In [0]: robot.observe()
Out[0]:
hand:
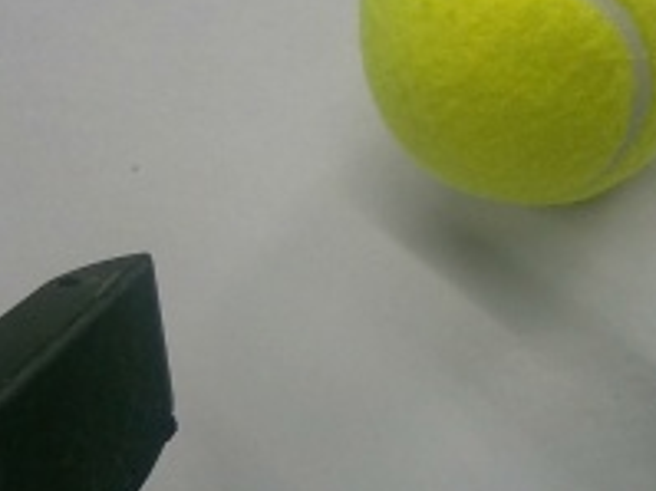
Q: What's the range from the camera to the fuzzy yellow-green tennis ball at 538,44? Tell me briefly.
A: About 107 millimeters.
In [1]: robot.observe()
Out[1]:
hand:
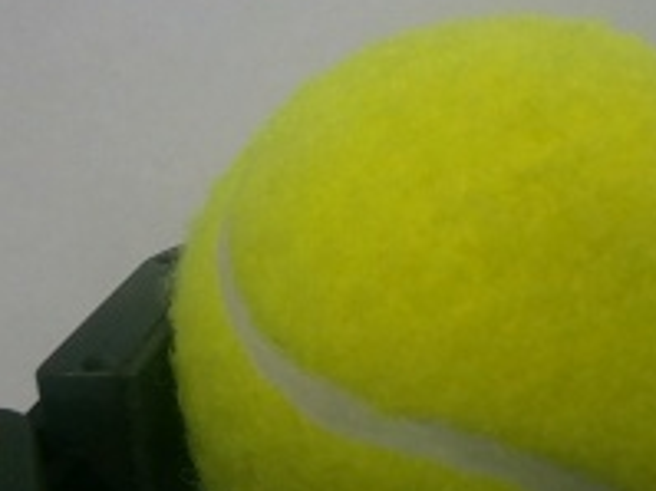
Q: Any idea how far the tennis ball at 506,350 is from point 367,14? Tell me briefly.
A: 103 millimeters
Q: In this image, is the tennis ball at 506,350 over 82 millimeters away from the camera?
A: no
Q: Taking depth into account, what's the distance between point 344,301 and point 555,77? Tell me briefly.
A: It comes to 26 millimeters.
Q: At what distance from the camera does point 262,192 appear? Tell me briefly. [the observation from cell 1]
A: Estimated at 65 millimeters.
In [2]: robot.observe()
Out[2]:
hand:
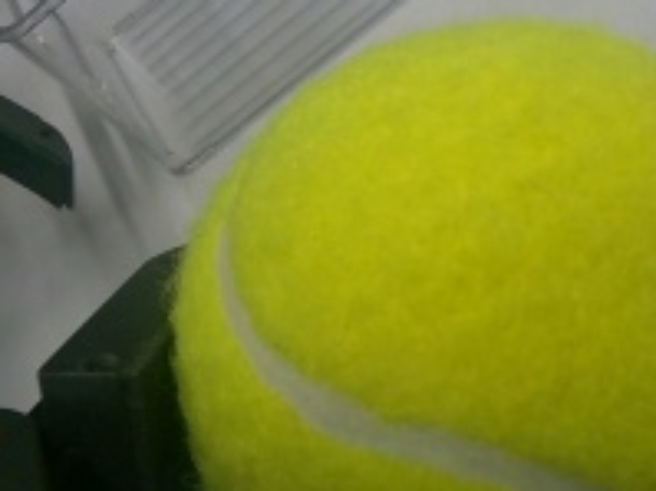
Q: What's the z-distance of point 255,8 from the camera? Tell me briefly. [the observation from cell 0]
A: I'd say 227 millimeters.
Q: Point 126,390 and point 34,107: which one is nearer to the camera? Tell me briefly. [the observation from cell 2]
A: Point 126,390 is closer to the camera.
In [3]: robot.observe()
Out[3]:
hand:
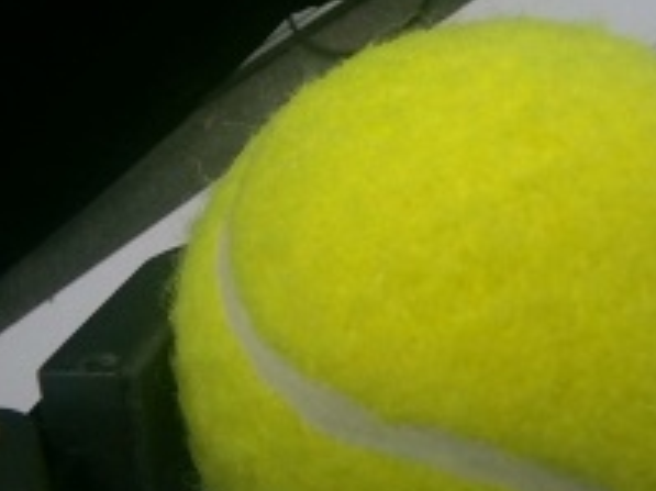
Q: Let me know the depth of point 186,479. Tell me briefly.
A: It's about 83 millimeters away.
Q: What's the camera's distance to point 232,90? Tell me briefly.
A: 1318 millimeters or so.
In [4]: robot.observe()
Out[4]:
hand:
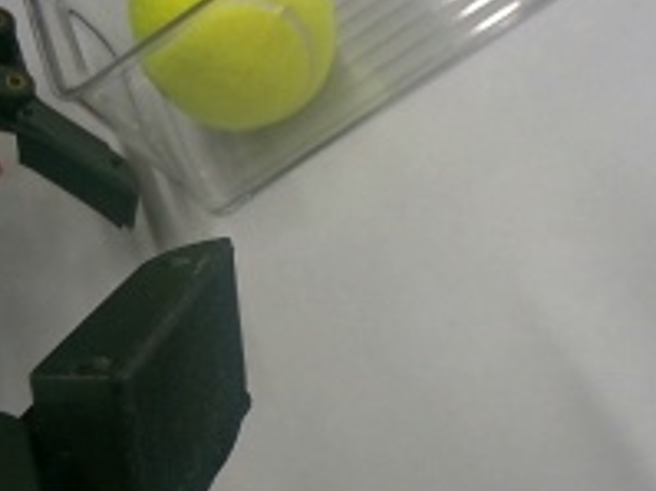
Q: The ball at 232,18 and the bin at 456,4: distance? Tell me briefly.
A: That's roughly 89 millimeters.
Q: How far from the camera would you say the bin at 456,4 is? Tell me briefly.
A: Estimated at 266 millimeters.
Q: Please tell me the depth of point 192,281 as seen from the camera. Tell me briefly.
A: It's roughly 91 millimeters from the lens.
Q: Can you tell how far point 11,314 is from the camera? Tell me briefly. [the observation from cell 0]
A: 84 millimeters, roughly.
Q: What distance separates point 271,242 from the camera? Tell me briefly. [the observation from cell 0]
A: Around 182 millimeters.
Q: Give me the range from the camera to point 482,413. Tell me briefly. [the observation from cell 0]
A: It's roughly 139 millimeters from the lens.
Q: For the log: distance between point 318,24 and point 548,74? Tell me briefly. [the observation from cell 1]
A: Around 91 millimeters, point to point.
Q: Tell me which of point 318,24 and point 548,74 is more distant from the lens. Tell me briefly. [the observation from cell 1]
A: Point 318,24 lies farther out.
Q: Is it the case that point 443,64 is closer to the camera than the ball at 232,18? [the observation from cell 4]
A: no
